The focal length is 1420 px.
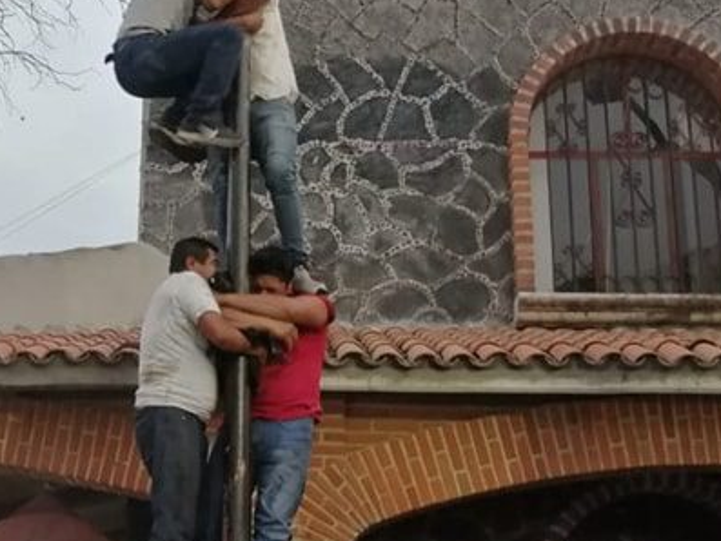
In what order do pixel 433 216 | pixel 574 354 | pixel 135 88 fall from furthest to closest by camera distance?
pixel 433 216 → pixel 574 354 → pixel 135 88

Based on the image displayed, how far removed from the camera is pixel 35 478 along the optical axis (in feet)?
28.0

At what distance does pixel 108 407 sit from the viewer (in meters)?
8.41

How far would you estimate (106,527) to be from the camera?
12.0m

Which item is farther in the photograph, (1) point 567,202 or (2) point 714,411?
(1) point 567,202

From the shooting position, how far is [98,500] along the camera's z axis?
1149 cm

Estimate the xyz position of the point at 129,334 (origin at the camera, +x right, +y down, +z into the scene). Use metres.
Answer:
(-1.40, 0.39, 8.58)

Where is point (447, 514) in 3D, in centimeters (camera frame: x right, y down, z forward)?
(61, 174, 1034)

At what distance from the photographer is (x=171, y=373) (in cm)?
499

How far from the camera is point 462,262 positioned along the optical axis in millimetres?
11326

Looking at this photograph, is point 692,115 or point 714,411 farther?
point 692,115

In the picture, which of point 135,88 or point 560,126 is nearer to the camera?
point 135,88

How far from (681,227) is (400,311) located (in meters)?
2.34

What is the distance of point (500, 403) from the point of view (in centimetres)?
852

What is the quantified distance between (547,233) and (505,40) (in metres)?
1.65

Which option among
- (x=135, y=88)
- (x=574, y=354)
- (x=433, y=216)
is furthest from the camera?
(x=433, y=216)

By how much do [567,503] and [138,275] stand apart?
3.48 metres

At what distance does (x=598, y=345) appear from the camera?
27.3ft

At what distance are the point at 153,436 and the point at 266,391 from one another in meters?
0.58

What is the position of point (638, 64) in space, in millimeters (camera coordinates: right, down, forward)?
(2311, -1730, 12161)

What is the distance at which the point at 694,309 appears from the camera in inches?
432

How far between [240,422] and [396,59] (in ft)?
23.3

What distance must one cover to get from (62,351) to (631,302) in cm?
471
